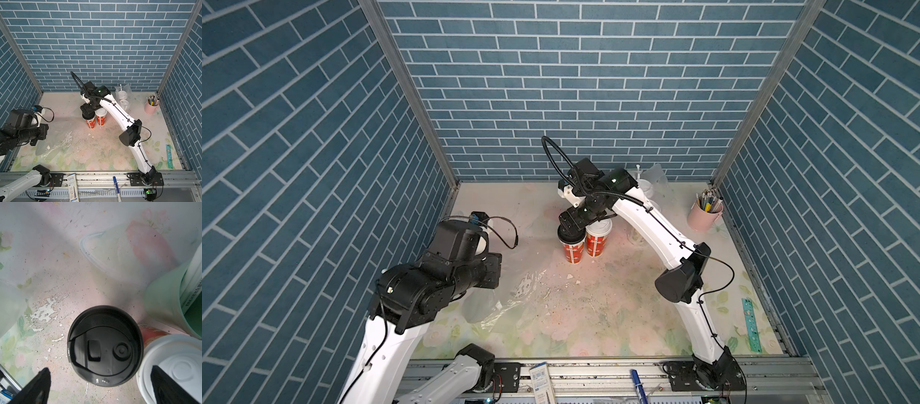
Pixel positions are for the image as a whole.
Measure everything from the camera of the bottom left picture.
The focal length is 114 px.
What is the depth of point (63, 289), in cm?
31.9
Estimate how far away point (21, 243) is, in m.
0.331
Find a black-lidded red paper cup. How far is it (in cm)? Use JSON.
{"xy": [105, 345], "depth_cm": 11.8}
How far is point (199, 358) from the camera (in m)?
0.110
